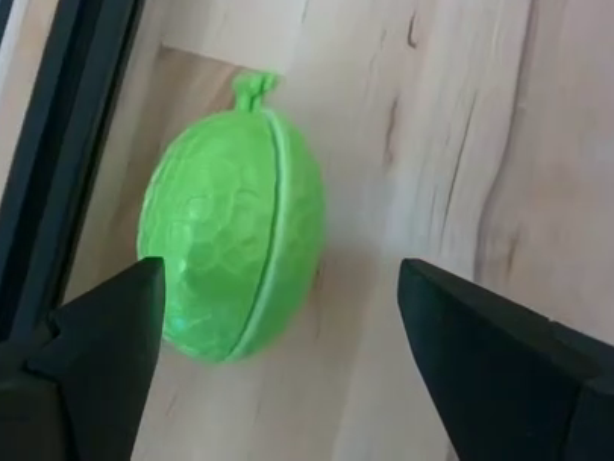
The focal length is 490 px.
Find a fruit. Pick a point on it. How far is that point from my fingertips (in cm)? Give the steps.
Where the fingertips would meet: at (284, 278), depth: about 11.0 cm
Fruit: at (232, 257), depth: about 11.7 cm
Ahead = object depth - fingertip depth = 11.7 - 11.0 = 0.7 cm
Right of the fingertips: about -1.2 cm
Down from the fingertips: about -0.4 cm
Distance = sqrt(ahead^2 + right^2 + down^2) = sqrt(0.7^2 + (-1.2)^2 + (-0.4)^2) = 1.4 cm
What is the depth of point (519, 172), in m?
0.164
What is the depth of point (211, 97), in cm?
16.2
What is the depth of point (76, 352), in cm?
6.4
